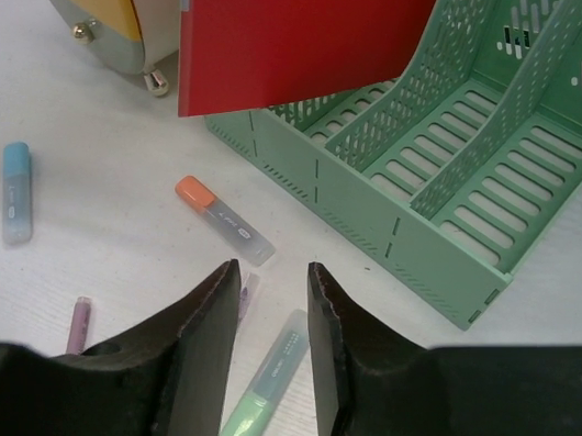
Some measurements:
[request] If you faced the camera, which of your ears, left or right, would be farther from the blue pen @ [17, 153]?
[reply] left
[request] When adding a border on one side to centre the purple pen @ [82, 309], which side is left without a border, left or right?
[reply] right
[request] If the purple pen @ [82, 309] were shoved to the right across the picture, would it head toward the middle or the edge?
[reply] the middle
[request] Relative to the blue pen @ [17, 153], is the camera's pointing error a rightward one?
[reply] yes
